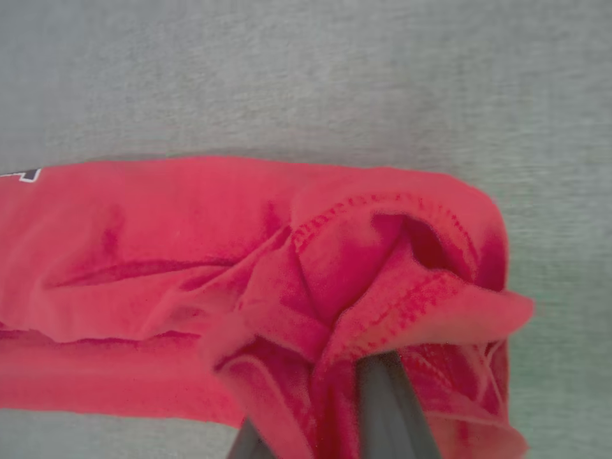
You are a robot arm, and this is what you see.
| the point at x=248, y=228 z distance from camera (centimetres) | 13.6 |
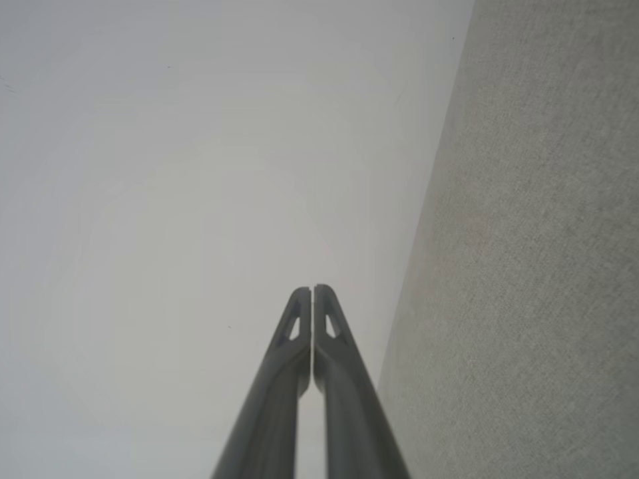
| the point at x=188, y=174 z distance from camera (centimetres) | 50.2 |
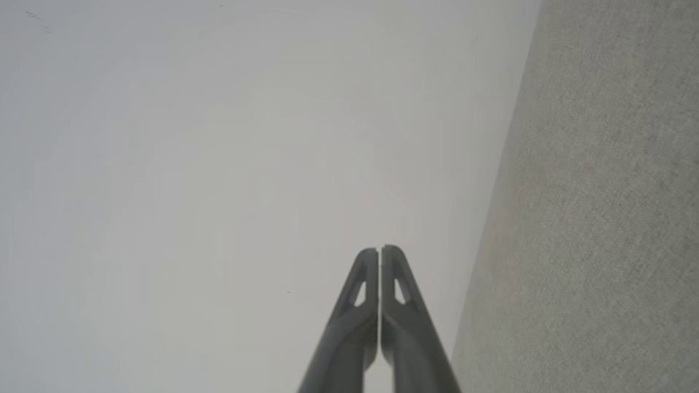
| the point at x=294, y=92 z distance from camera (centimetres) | 48.5 |
